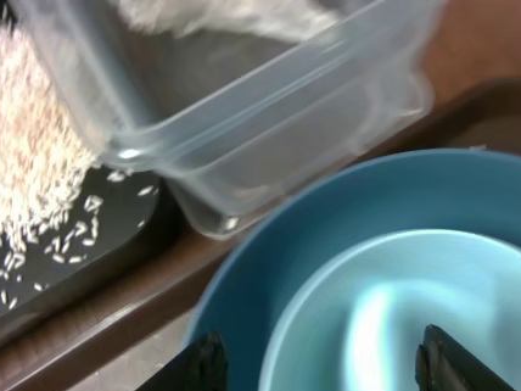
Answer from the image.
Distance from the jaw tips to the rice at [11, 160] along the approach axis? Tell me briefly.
14.2 centimeters from the fingertips.
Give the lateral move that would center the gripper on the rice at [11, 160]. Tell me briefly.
That's 17.3 centimeters to the left.
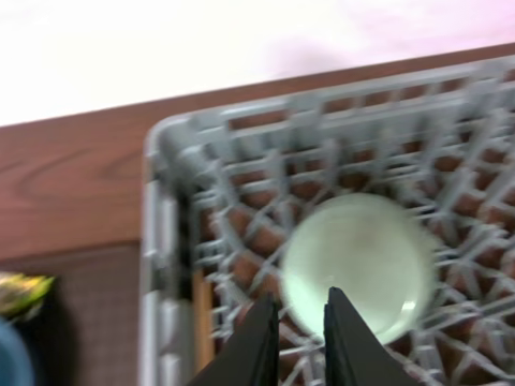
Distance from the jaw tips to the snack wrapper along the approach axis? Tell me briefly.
20.2 centimeters from the fingertips.
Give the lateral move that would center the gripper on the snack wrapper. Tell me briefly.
That's 29.6 centimeters to the left.
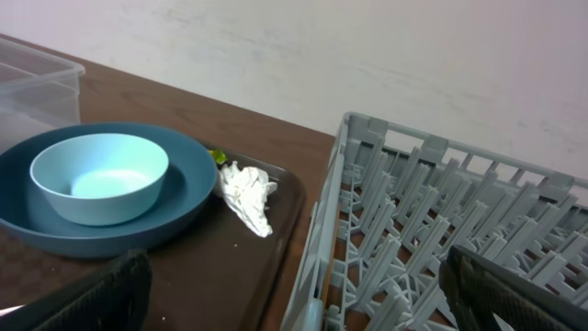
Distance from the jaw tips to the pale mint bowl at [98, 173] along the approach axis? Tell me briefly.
23.3 centimeters from the fingertips.
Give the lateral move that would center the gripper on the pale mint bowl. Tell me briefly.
That's 22.4 centimeters to the left.
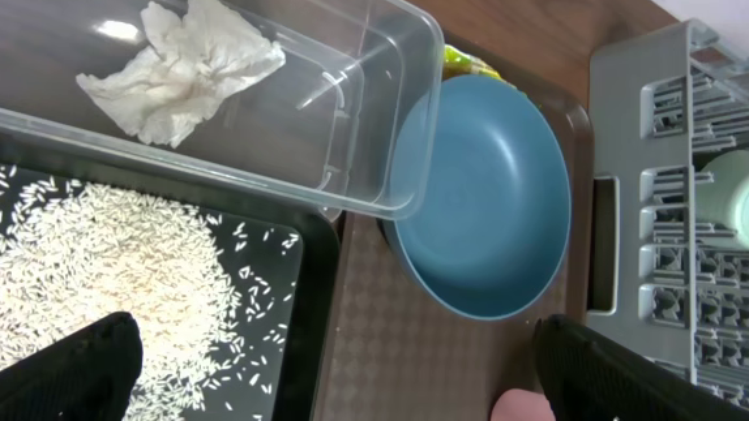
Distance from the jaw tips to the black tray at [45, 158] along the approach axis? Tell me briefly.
15.8 centimeters from the fingertips.
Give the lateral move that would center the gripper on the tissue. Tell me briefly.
That's 8.3 centimeters to the left.
